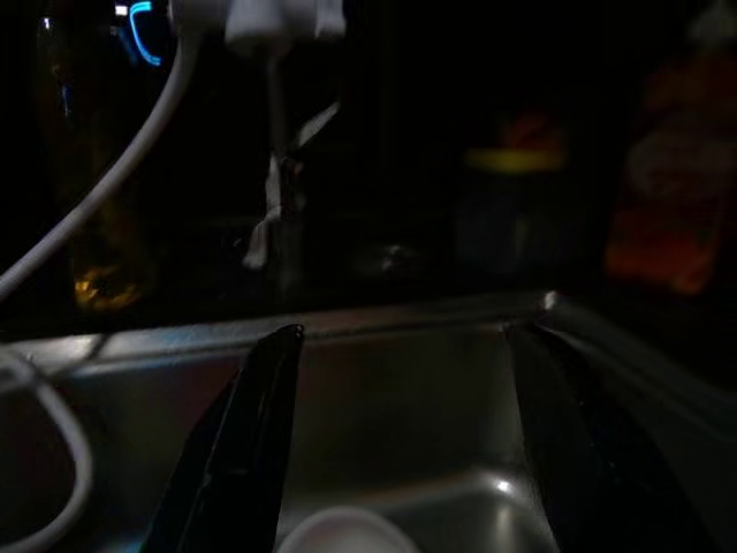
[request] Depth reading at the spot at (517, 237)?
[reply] 46.5 cm.
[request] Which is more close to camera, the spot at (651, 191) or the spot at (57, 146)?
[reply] The spot at (57, 146).
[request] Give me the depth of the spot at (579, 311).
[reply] 43.2 cm.
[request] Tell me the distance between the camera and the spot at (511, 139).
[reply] 44.3 cm.
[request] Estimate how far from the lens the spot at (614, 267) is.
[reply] 45.6 cm.
